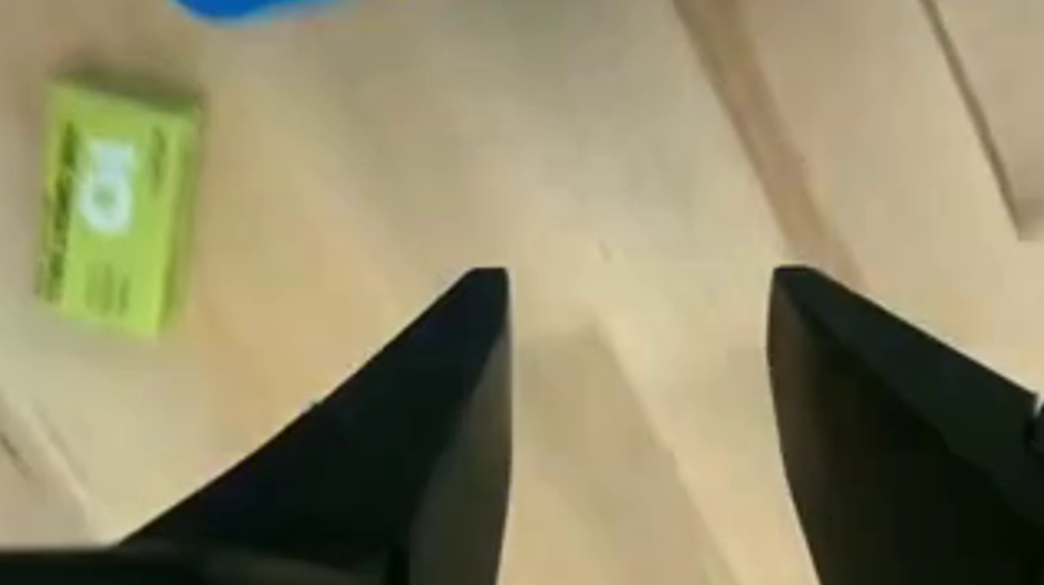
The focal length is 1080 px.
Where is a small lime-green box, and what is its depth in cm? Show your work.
Position in the image: (123, 133)
Opposite edges: (46, 200), (191, 214)
Size in pixels = sqrt((191 - 46)**2 + (214 - 200)**2) = 146 px
True size ~ 3.1 cm
Depth = focal length * true size / size in pixels = 1080 * 3.1 / 146 = 22.9 cm
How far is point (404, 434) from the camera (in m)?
0.071
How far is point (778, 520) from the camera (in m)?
0.254
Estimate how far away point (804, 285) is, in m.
0.102
